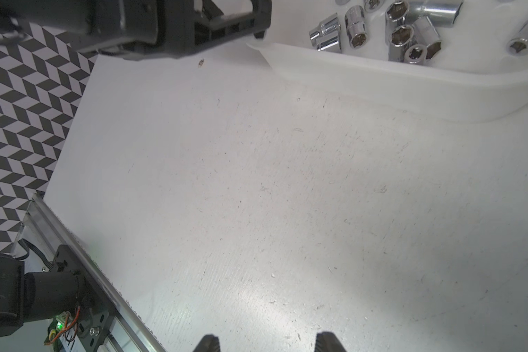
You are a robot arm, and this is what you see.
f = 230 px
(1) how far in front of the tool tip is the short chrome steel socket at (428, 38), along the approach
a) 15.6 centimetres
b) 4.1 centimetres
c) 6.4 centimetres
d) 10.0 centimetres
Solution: a) 15.6 centimetres
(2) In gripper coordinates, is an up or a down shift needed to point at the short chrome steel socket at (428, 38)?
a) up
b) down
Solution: a) up
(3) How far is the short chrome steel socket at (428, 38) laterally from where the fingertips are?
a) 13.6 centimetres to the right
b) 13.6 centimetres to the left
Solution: a) 13.6 centimetres to the right
